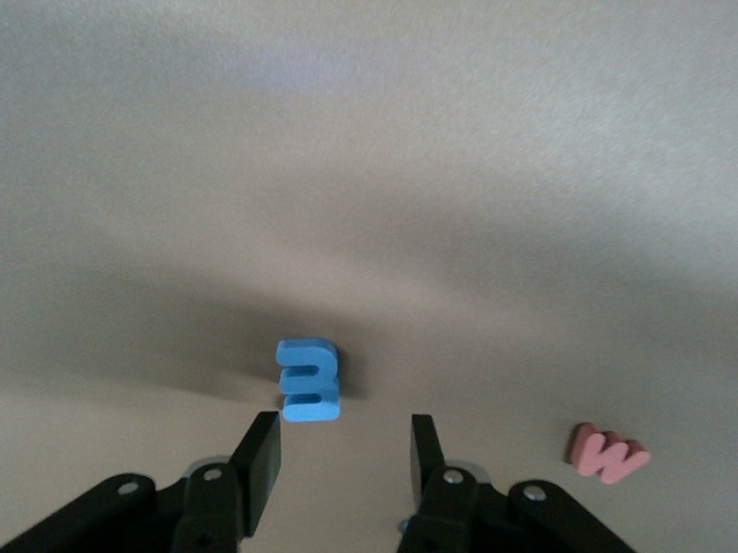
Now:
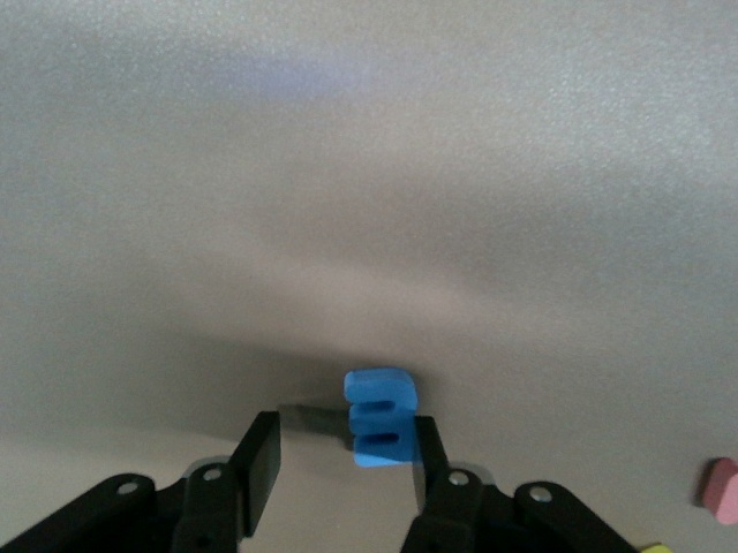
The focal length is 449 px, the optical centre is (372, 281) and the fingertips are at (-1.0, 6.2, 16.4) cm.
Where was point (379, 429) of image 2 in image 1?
[305, 390]
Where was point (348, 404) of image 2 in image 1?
[279, 367]
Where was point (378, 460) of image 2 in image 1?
[302, 416]
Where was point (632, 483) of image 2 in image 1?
[514, 442]
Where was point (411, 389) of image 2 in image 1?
[332, 357]
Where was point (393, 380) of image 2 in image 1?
[318, 349]
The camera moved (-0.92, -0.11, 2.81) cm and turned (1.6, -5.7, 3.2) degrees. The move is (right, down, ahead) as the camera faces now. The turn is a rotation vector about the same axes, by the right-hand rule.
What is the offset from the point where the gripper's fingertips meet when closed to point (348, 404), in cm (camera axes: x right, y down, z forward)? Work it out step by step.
Match in image 1: (279, 367)
Lens distortion: small
Corrected for the turn = (279, 367) rotated by (-1.6, 5.7, -3.2) degrees = (330, 382)
Disparity in y = 382 - 404 = -22 px
Pixels from centre = 382 - 281 = 101 px
Depth = (focal length * move down - pixels from centre * move ahead) / disparity = (449 * (-0.11) - 101 * 2.81) / (-22) = (-49.39 - 283.81) / (-22) = -333.2 / (-22) = 15.1 cm
Right of the camera = (x - centre x) * depth / focal length = (348 - 372) * 15.1 / 449 = -0.8 cm
Down from the camera = (y - centre y) * depth / focal length = (404 - 281) * 15.1 / 449 = 4.1 cm
From the fingertips = (right, down, depth) - fingertips = (-0.8, 4.1, 15.1) - (-1.0, 6.2, 16.4) = (0.2, -2.1, -1.3) cm
Between the fingers? no
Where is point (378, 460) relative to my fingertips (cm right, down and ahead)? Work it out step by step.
Match in image 1: (302, 416)
Lens distortion: small
Corrected for the turn = (302, 416) rotated by (-1.6, 5.7, -3.2) degrees = (355, 431)
Disparity in y = 431 - 460 = -29 px
Pixels from centre = 431 - 281 = 150 px
Depth = (focal length * move down - pixels from centre * move ahead) / disparity = (449 * (-0.11) - 150 * 2.81) / (-29) = (-49.39 - 421.5) / (-29) = -470.89 / (-29) = 16.2 cm
Right of the camera = (x - centre x) * depth / focal length = (378 - 372) * 16.2 / 449 = 0.2 cm
Down from the camera = (y - centre y) * depth / focal length = (460 - 281) * 16.2 / 449 = 6.5 cm
From the fingertips = (right, down, depth) - fingertips = (0.2, 6.5, 16.2) - (-1.0, 6.2, 16.4) = (1.2, 0.3, -0.2) cm
Between the fingers? yes
